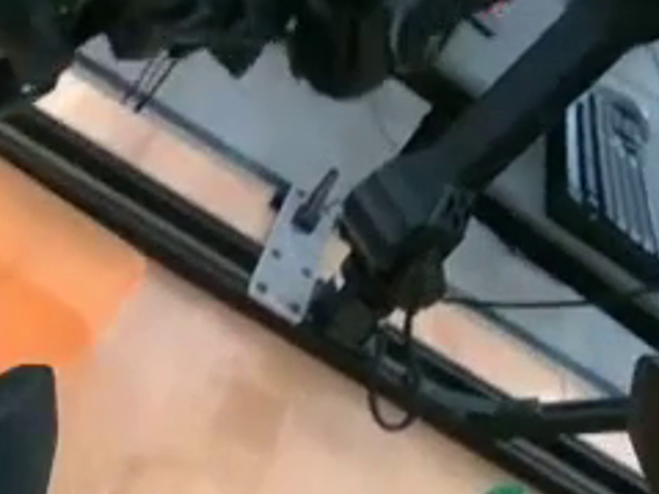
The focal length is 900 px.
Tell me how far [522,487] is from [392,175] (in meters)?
0.276

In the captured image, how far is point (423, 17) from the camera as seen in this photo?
18.94 inches

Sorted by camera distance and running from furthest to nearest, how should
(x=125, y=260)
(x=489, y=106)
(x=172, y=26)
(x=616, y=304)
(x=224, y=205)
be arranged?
(x=616, y=304), (x=224, y=205), (x=489, y=106), (x=125, y=260), (x=172, y=26)

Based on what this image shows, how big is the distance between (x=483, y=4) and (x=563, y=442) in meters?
0.431

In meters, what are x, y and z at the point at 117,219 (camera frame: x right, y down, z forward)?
(-0.166, -0.022, 0.686)

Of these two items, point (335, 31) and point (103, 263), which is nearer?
point (335, 31)

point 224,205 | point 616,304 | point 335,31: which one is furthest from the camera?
point 616,304

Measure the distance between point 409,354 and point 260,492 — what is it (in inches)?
8.11

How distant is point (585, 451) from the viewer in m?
0.800

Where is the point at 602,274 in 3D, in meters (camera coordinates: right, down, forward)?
(0.294, 0.029, 0.995)

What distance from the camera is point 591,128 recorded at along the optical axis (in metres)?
1.222

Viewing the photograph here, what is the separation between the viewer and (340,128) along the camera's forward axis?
307.6cm

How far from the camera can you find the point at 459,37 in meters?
1.040

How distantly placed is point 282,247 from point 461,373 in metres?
0.187

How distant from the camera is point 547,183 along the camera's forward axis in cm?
106.6

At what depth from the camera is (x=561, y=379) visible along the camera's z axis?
0.889 m

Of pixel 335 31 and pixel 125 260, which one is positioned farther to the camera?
pixel 125 260

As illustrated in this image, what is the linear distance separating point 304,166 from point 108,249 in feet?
7.110

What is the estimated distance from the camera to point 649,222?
1.075 metres

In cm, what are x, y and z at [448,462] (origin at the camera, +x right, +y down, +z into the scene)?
(9.2, 16.9, 71.7)

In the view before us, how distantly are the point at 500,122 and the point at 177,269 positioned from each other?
0.268 meters

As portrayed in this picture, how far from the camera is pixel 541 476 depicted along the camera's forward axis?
0.750 m

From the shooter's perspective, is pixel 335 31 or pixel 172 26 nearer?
pixel 172 26
